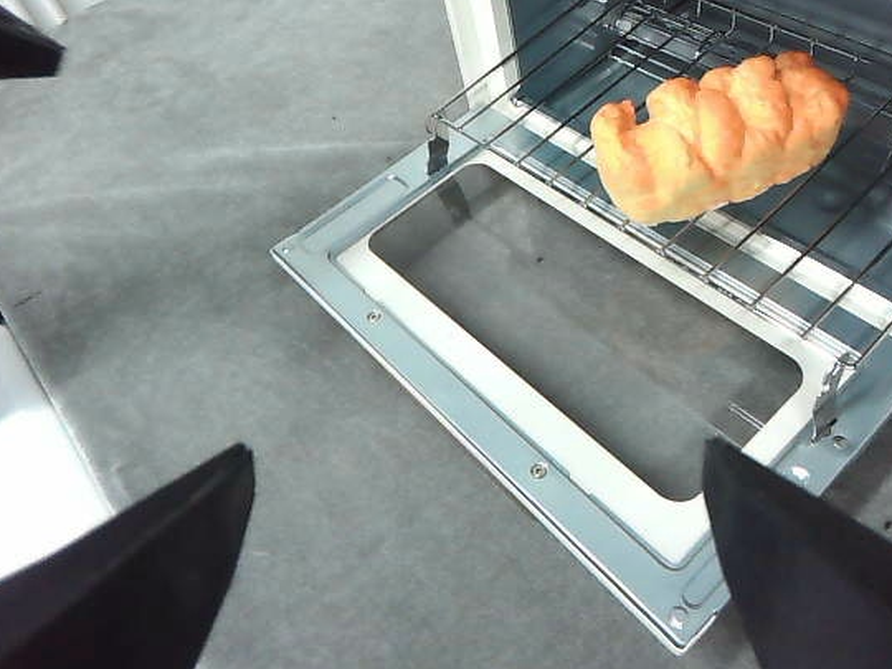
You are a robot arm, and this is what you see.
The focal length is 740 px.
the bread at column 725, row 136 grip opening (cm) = 5.7
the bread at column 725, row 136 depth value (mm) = 306
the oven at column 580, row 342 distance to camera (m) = 0.396
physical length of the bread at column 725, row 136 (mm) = 107
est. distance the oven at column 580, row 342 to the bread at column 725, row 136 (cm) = 13.7
